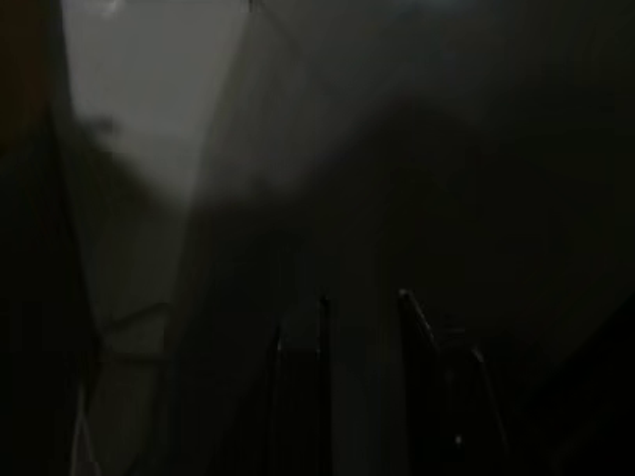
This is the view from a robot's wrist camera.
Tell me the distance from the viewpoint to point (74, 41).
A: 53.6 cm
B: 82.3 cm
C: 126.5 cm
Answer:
B
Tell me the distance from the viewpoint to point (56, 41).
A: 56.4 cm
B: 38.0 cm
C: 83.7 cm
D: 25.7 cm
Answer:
C
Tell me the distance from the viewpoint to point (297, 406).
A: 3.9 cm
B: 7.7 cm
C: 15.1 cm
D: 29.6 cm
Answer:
B
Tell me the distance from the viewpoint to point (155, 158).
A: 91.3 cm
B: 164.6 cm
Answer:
A
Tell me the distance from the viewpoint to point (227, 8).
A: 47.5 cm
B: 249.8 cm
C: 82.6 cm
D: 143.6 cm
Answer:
C
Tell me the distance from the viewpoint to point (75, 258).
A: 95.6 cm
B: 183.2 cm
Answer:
A
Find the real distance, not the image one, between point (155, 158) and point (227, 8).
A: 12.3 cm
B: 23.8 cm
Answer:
B
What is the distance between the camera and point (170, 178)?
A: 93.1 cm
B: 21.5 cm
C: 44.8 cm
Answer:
A
